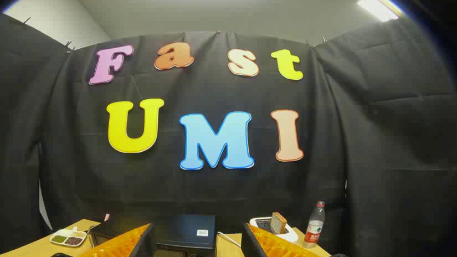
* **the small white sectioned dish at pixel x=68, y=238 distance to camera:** 34.4 cm
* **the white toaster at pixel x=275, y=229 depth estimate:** 46.5 cm
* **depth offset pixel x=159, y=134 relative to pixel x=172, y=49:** -13.2 cm
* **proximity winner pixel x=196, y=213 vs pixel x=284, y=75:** pixel x=196, y=213
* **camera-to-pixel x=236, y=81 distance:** 92.6 cm
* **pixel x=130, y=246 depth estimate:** 7.7 cm
